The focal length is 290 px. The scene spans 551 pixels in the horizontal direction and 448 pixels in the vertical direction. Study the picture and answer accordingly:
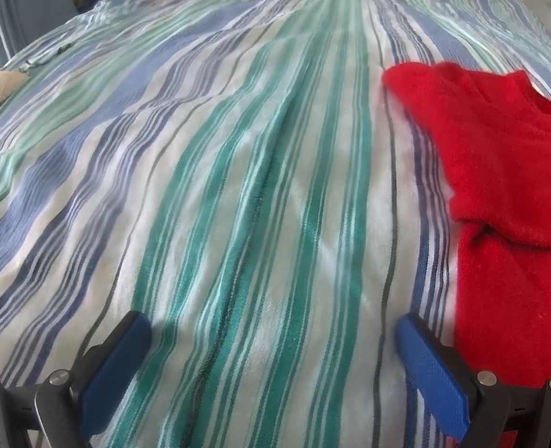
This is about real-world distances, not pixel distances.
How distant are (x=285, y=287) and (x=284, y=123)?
0.097 m

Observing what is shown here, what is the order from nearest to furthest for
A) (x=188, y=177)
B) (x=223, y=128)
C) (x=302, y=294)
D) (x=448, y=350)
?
(x=448, y=350) → (x=302, y=294) → (x=188, y=177) → (x=223, y=128)

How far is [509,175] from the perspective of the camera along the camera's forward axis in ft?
0.430

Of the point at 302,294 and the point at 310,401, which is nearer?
the point at 310,401

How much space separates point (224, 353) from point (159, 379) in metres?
0.025

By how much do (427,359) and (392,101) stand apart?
17.2 cm

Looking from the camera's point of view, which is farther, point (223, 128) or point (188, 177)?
point (223, 128)

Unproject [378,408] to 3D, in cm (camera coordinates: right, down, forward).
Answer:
(3.4, 5.9, 7.7)

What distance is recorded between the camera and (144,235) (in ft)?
0.396

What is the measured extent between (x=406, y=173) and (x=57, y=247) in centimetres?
18.6

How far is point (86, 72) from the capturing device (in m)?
0.263

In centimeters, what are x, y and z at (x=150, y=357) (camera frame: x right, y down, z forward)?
(-4.4, 4.6, 8.9)

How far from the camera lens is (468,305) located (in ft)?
0.315

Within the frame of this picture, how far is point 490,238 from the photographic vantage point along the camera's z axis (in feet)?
0.360

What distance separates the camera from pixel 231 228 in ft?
0.391

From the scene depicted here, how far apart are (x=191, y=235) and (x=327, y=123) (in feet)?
0.330

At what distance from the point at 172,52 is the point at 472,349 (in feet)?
1.121

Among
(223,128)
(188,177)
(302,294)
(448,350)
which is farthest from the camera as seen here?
(223,128)

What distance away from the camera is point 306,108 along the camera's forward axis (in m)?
0.171

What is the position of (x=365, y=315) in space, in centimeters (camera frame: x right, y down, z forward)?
(3.2, 3.2, 9.6)

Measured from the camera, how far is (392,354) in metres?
0.088

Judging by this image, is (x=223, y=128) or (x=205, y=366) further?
(x=223, y=128)

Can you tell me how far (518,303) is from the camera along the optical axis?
9.0cm
